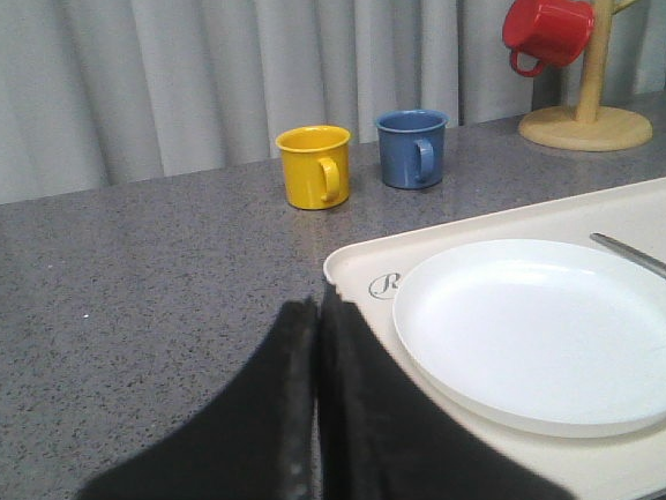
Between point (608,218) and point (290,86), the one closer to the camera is point (608,218).
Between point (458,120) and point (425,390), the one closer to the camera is point (425,390).
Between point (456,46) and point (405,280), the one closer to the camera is point (405,280).
